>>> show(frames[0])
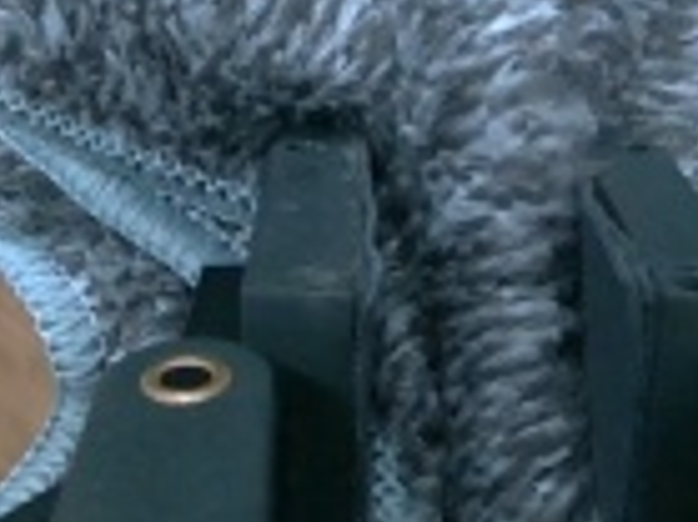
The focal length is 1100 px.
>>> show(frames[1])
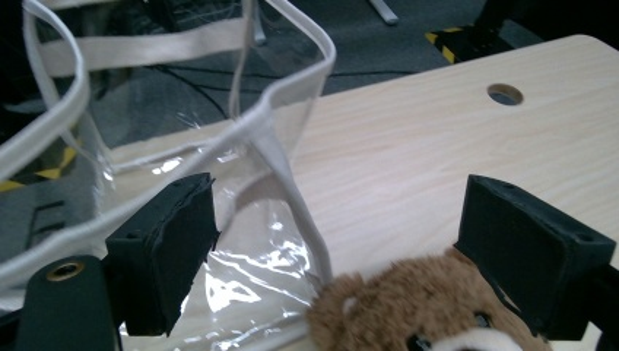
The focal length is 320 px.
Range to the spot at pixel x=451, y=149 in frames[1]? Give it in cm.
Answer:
39.5 cm.
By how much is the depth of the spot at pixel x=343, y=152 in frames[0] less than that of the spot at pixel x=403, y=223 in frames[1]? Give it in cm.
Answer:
23.4 cm.
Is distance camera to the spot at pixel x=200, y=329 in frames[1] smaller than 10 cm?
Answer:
Nope.
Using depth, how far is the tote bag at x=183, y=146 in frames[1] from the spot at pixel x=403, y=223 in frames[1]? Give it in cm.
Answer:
28.0 cm.
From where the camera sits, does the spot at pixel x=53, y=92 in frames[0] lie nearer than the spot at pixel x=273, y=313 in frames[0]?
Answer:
Nope.
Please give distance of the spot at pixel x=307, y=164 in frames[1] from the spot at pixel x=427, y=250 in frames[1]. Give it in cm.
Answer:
16.3 cm.
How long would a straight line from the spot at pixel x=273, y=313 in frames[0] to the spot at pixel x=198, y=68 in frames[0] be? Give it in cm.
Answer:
4.1 cm.
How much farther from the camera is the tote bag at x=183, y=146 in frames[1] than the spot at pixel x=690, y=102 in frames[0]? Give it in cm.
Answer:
28.2 cm.
